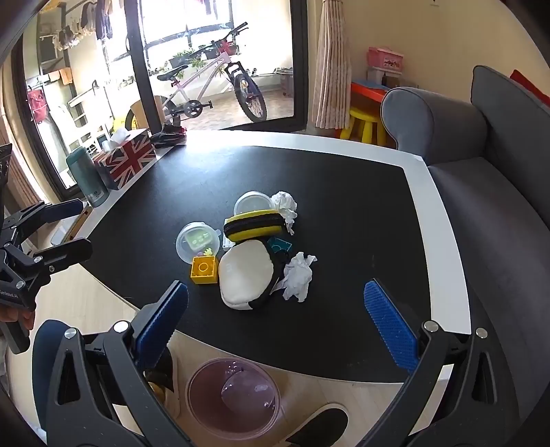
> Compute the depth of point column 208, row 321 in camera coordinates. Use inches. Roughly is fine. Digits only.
9
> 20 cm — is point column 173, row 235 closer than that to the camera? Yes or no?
No
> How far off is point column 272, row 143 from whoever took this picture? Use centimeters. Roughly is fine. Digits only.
52
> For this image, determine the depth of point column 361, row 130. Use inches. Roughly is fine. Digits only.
51
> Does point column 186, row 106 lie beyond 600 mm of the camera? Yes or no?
Yes
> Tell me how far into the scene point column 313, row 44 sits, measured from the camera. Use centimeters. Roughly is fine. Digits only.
102
